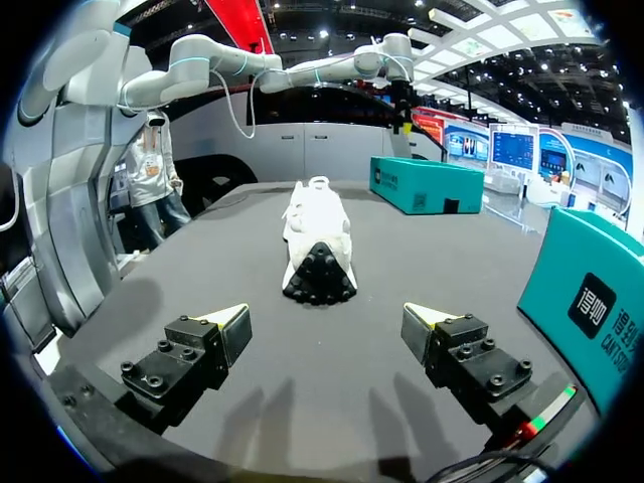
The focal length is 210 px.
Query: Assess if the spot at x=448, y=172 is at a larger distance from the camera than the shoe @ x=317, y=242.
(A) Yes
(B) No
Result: (A)
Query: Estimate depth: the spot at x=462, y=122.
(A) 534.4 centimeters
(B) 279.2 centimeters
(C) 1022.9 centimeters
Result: (A)
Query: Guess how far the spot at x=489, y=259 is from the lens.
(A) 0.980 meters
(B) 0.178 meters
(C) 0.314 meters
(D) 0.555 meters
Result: (C)
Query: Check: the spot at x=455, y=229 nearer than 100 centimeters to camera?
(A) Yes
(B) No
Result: (A)
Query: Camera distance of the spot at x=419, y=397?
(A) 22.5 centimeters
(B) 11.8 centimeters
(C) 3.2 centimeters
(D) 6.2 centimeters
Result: (B)
